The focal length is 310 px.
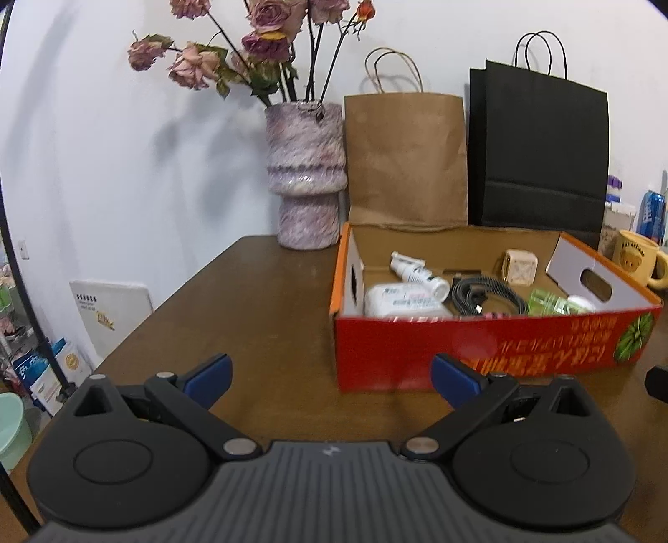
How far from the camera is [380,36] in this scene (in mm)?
430

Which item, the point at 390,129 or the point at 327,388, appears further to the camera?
the point at 390,129

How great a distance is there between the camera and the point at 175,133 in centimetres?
56.2

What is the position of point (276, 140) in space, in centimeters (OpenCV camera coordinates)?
(-8.5, -20.9, 43.2)

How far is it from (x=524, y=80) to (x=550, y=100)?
0.054m

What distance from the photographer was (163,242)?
679 millimetres

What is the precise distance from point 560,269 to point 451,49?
0.417m

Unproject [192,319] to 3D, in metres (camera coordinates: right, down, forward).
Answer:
(-0.156, 0.045, 0.321)

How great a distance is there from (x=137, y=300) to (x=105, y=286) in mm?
145

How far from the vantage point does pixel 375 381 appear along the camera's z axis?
0.702 ft

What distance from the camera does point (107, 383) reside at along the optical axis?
75 mm

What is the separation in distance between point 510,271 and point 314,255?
0.959 ft

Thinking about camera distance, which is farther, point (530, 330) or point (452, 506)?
point (530, 330)

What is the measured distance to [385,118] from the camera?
0.455 metres

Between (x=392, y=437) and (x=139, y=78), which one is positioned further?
(x=139, y=78)

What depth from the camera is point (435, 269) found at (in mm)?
409

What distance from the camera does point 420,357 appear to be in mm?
200
